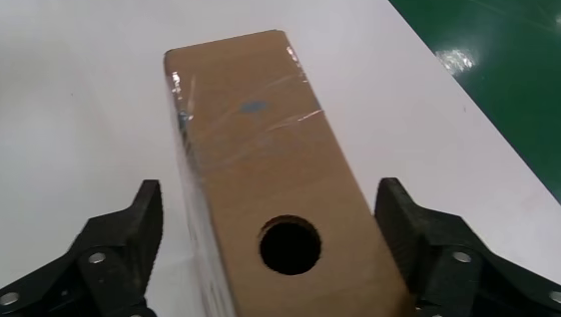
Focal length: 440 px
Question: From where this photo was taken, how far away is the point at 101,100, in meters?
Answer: 0.425 m

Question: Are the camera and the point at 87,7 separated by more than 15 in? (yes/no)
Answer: yes

